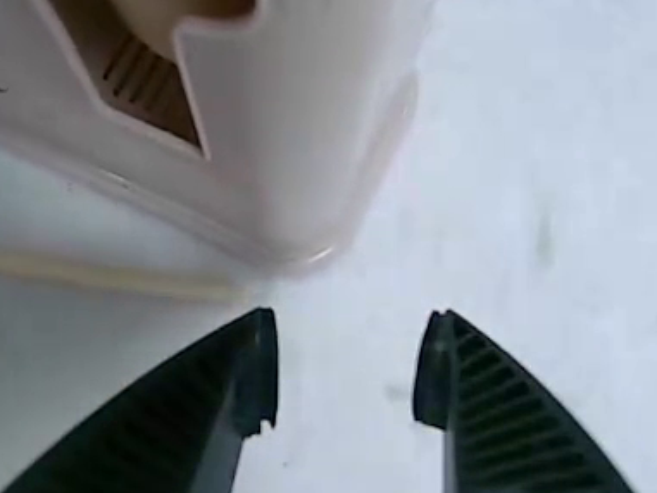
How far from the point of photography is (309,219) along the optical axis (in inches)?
6.91

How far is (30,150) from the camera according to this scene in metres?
0.209

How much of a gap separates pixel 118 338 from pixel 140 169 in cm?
4.6

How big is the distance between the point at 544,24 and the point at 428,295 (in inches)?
3.62

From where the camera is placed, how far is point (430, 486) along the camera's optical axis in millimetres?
191

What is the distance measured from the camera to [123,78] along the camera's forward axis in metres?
0.142

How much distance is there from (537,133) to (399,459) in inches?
3.90

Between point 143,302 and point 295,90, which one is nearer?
point 295,90

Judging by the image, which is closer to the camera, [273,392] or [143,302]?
[273,392]

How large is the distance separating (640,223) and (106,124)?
14.4 cm

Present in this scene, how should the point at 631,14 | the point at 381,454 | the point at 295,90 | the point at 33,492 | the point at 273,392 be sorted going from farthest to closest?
the point at 631,14
the point at 381,454
the point at 273,392
the point at 295,90
the point at 33,492

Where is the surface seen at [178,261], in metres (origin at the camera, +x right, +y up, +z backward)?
(-0.040, -0.004, -0.206)

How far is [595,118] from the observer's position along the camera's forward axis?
224 millimetres

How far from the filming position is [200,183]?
0.167 metres

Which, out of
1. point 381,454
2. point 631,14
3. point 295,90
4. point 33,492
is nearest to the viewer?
point 33,492

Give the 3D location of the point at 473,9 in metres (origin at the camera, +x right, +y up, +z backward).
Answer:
(0.044, 0.071, -0.234)

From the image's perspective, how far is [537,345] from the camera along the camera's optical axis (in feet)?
0.666

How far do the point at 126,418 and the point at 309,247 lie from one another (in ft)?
0.309

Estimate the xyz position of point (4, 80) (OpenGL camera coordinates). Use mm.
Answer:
(-67, 34, -160)

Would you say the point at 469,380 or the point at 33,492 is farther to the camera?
the point at 469,380

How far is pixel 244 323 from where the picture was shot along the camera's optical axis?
134 mm

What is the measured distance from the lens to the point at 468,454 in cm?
9.8

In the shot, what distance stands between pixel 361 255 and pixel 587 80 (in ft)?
0.283
